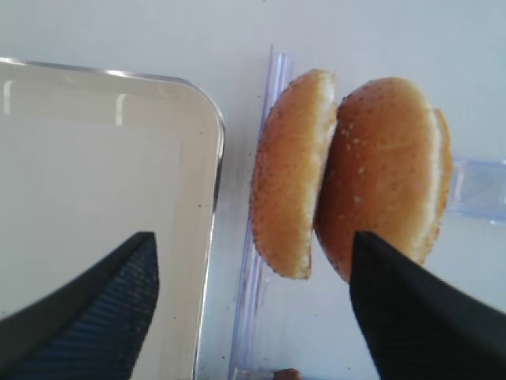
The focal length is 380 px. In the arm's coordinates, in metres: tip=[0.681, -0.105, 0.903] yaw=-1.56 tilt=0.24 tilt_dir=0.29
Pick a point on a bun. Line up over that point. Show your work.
Bun: at (299, 127)
Going straight down, the gripper lands at: (258, 232)
Offset right in the image ≈ 0.014 m
Offset up in the image ≈ 0.040 m
Image right, in the arm's axes = (cos(yaw), sin(yaw)) = (cos(-1.56), sin(-1.56)) = (0.011, -1.000)
Image up, in the arm's axes = (-sin(yaw), cos(yaw)) = (1.000, 0.011)
Move = offset right × image right + offset up × image up = 0.014 × (0.011, -1.000) + 0.040 × (1.000, 0.011) = (0.040, -0.014) m
Goal = tip + move = (0.681, -0.105) + (0.040, -0.014) = (0.721, -0.119) m
Distance to move = √(0.040² + (-0.014)²) = 0.042 m
Lined up before the move (within 0.02 m)? 0.042 ≥ 0.02, so no
